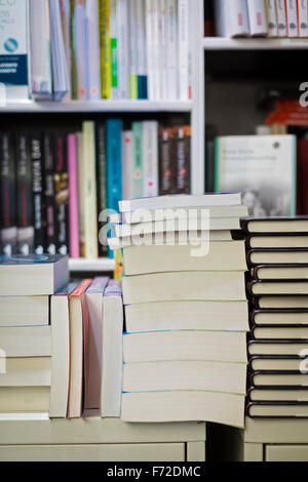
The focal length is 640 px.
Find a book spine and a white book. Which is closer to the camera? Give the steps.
Book spine: at (89, 191), depth ≈ 116.9 cm
White book: at (112, 351), depth ≈ 92.6 cm
Compare the depths: 92.6 < 116.9
Answer: white book
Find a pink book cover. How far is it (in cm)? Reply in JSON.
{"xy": [73, 196], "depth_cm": 117.1}
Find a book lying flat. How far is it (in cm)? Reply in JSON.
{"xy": [185, 257], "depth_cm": 91.8}
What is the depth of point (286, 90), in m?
1.309
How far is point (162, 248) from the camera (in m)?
0.920
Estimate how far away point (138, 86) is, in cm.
113.5
